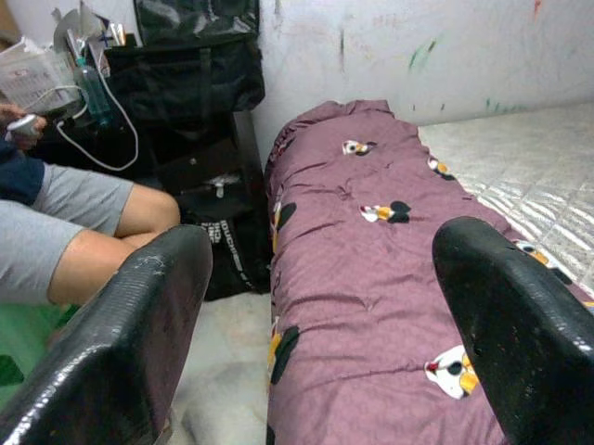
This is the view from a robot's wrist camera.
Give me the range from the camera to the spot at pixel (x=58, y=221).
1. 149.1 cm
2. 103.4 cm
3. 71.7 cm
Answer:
3
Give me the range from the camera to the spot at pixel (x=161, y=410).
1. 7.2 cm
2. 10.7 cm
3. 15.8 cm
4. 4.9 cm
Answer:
1
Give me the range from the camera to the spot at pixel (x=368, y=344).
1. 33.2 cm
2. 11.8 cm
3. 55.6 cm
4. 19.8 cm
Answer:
3
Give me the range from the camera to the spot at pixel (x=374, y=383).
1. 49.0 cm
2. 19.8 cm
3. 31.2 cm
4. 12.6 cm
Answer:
1
